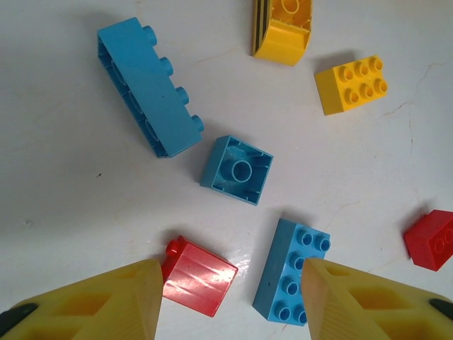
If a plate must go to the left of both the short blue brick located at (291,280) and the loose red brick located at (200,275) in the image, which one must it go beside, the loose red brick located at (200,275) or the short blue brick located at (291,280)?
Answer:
the loose red brick
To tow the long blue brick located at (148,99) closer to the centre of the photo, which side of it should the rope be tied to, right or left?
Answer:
right
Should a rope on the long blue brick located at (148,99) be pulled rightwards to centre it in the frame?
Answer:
yes
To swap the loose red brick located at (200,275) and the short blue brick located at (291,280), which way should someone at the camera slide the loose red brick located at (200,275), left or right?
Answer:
right
